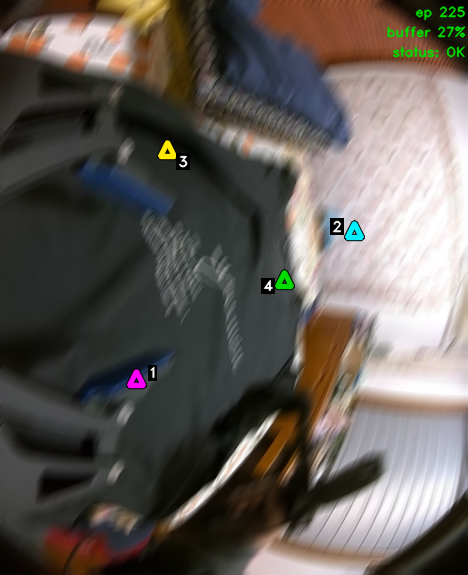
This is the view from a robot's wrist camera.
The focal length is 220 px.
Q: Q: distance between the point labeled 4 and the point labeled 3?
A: 0.261 m.
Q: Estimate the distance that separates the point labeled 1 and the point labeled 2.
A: 2.011 m.
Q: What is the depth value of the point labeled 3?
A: 0.161 m.
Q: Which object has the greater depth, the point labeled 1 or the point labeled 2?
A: The point labeled 2.
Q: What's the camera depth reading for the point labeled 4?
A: 0.349 m.
